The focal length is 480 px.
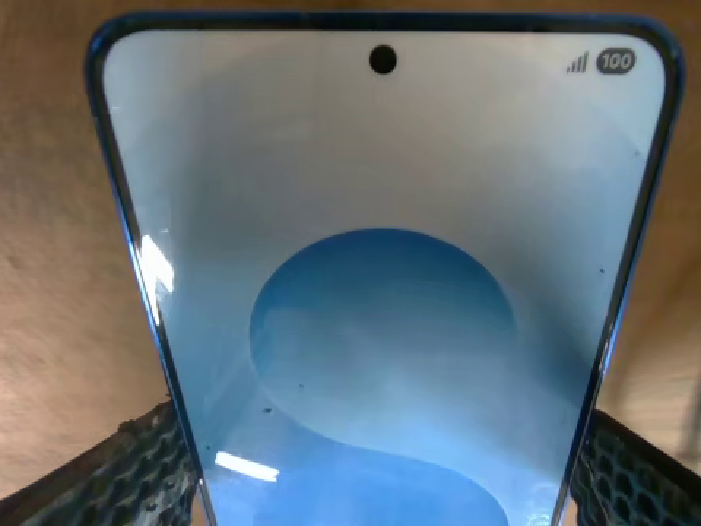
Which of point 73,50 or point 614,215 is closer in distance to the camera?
point 614,215

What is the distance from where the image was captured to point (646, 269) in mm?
146

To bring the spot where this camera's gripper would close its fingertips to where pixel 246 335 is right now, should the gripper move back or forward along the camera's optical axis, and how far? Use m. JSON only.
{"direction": "back", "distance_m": 0.018}

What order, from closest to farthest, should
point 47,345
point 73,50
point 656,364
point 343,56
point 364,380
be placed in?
1. point 343,56
2. point 364,380
3. point 73,50
4. point 47,345
5. point 656,364

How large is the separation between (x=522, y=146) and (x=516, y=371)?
0.04 metres

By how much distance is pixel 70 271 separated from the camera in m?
0.13

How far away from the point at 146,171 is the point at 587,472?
92 mm

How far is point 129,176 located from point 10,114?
6.4 cm

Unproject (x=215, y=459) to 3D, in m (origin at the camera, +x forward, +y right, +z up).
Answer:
(0.092, -0.025, -0.037)

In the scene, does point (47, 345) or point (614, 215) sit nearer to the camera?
point (614, 215)

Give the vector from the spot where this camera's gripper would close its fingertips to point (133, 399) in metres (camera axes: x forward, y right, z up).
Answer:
(0.050, -0.071, -0.006)

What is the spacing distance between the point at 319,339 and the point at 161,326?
0.082 feet

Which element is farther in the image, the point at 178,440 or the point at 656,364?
the point at 656,364

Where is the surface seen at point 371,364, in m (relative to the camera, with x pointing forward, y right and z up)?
(0.078, 0.004, -0.017)

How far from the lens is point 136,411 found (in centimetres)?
14.7

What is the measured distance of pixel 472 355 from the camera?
0.07 m

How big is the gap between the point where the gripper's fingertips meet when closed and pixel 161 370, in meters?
0.08

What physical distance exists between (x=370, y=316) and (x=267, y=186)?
25 millimetres

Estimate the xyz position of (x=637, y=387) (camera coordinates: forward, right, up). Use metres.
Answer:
(0.169, 0.109, -0.047)

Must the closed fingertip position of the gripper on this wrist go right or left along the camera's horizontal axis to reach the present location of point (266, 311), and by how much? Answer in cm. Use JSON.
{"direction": "left", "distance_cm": 2.1}

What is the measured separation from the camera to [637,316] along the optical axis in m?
0.15

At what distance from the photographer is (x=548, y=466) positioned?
0.09 metres

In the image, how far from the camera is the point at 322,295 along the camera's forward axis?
0.07m

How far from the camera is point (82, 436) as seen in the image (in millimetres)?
148

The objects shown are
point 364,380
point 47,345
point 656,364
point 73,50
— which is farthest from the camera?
point 656,364

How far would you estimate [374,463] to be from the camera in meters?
0.09

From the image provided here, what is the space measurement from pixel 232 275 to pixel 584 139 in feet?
0.17
